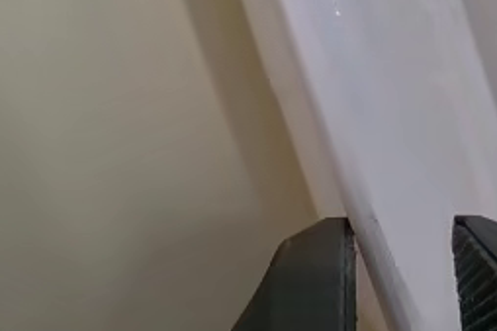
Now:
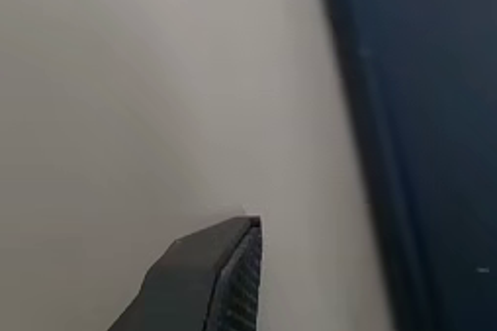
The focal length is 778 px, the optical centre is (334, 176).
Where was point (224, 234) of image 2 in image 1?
on the gripper
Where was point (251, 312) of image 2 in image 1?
on the gripper
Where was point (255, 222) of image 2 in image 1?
on the gripper
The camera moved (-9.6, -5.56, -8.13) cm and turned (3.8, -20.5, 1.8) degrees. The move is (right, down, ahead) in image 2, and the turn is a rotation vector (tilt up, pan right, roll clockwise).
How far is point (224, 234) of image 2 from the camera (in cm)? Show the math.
Same point in image 1: it moves with the camera, so can't triangulate
Estimated depth ~ 10.0 cm
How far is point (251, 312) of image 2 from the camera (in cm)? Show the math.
Same point in image 1: it moves with the camera, so can't triangulate
Estimated depth ~ 10.1 cm
